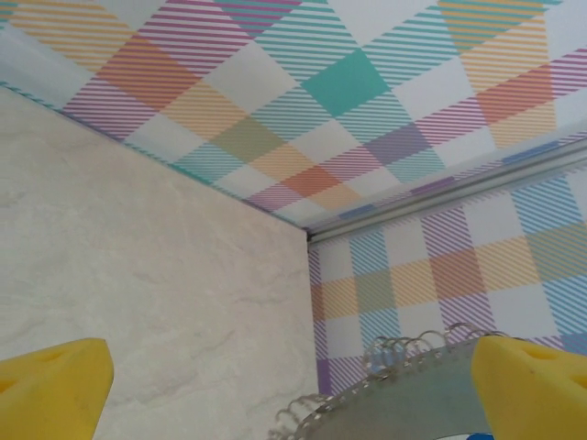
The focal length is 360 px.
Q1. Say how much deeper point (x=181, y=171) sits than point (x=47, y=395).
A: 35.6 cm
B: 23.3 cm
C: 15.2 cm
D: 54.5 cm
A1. D: 54.5 cm

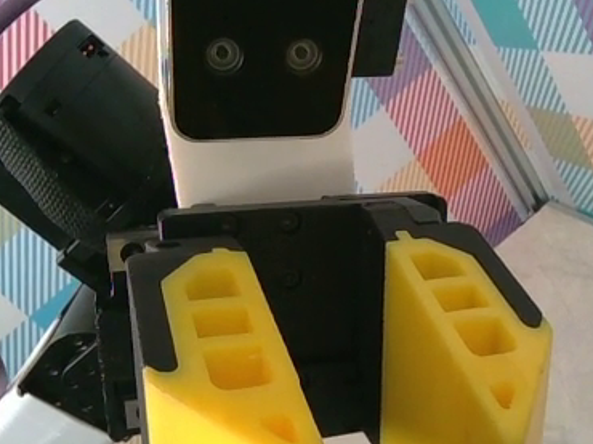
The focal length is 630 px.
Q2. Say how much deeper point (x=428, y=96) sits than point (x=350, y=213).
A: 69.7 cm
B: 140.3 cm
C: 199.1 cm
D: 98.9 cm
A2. A: 69.7 cm

